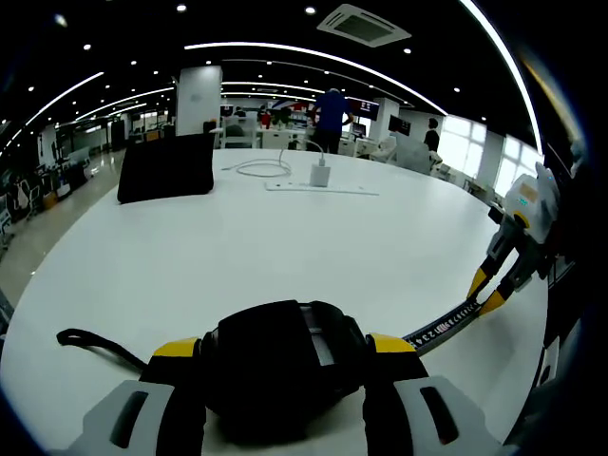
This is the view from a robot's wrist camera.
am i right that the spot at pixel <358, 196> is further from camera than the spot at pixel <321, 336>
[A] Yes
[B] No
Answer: A
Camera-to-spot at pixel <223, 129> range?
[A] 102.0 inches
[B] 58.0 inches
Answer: A
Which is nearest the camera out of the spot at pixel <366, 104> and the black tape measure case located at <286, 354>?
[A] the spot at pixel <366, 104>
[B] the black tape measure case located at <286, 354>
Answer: B
